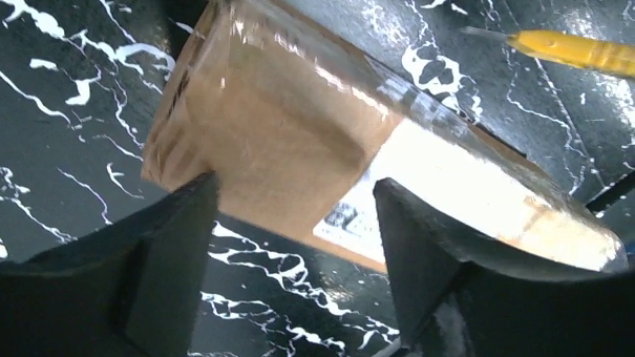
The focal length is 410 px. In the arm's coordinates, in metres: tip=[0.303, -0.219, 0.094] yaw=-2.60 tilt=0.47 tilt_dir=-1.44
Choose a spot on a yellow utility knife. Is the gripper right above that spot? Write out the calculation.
Yellow utility knife: at (608, 58)
Where the gripper would land: (292, 175)
Offset right in the image ≈ 0.092 m
Offset up in the image ≈ 0.050 m
Image right, in the arm's axes = (cos(yaw), sin(yaw)) = (cos(-2.60), sin(-2.60)) = (-0.857, -0.516)
Image up, in the arm's axes = (-sin(yaw), cos(yaw)) = (0.516, -0.857)
Move = offset right × image right + offset up × image up = 0.092 × (-0.857, -0.516) + 0.050 × (0.516, -0.857) = (-0.053, -0.090) m
Goal = tip + move = (0.303, -0.219) + (-0.053, -0.090) = (0.250, -0.309) m
Length of the move = √((-0.053)² + (-0.090)²) = 0.104 m
Lined up (within 0.02 m)? 0.104 ≥ 0.02, so no
